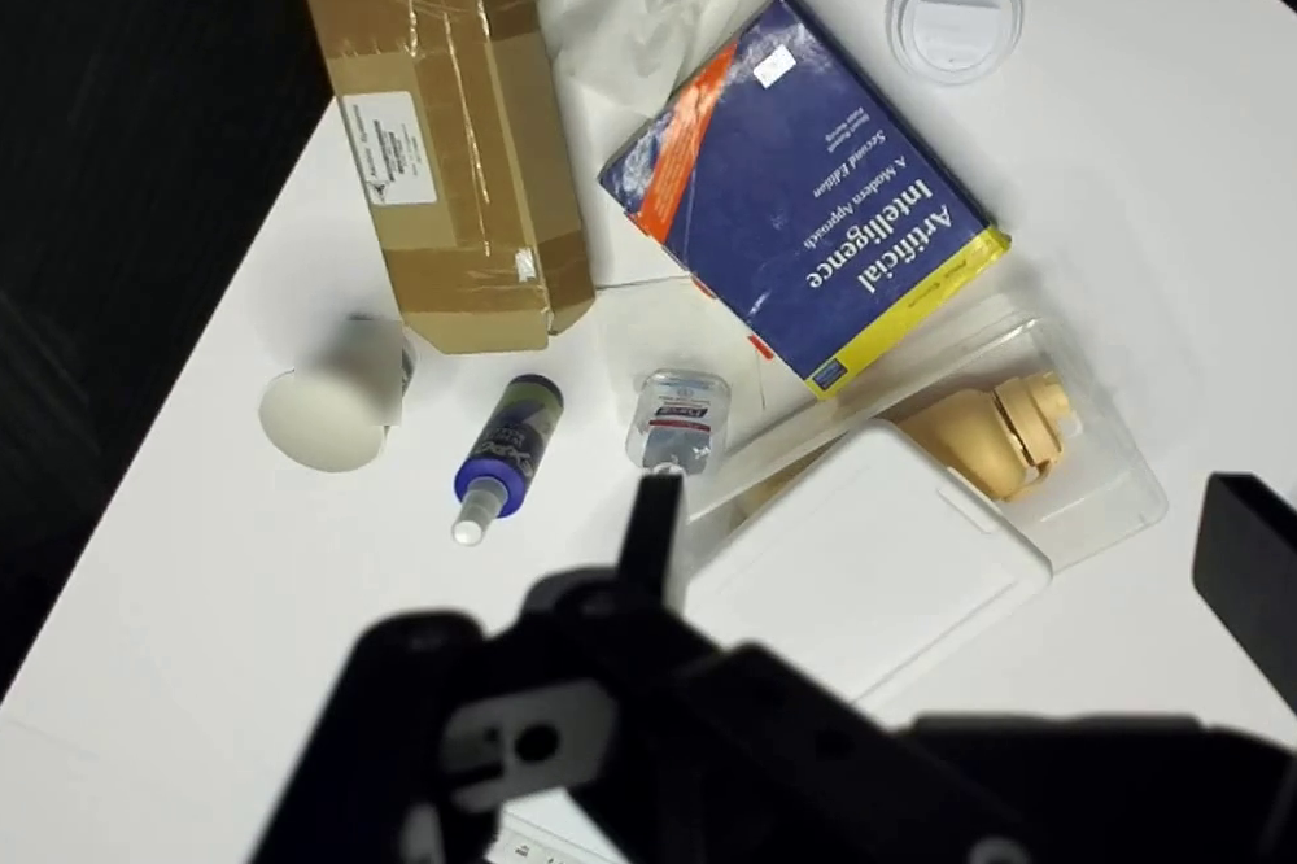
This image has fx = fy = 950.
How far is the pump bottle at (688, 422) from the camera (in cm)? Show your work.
Actual span: about 7.0 cm
Opposite edges: (634, 415), (724, 427)
Span in pixels = sqrt((724 - 634)^2 + (427 - 415)^2) = 91 px
Distance = focal length * actual span / span in pixels = 950 * 7.0 / 91 = 73.1 cm
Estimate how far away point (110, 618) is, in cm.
91.8
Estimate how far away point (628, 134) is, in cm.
69.8
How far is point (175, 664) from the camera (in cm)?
94.3
